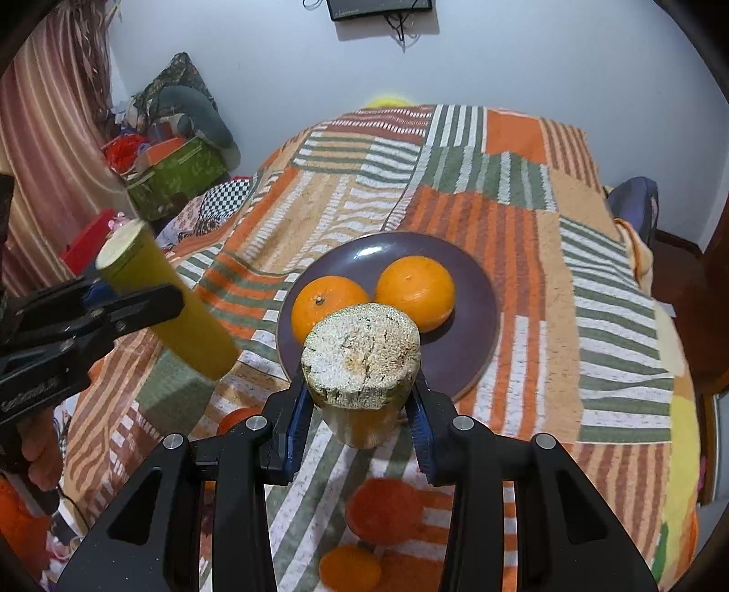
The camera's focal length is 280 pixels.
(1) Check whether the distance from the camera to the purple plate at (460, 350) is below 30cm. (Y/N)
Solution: Y
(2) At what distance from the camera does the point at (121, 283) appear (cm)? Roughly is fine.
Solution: 10cm
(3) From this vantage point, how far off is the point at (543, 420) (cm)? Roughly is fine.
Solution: 15cm
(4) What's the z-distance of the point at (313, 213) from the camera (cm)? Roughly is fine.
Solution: 38cm
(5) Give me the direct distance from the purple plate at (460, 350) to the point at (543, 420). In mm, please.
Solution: 85mm
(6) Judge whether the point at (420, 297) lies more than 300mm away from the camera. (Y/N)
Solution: N
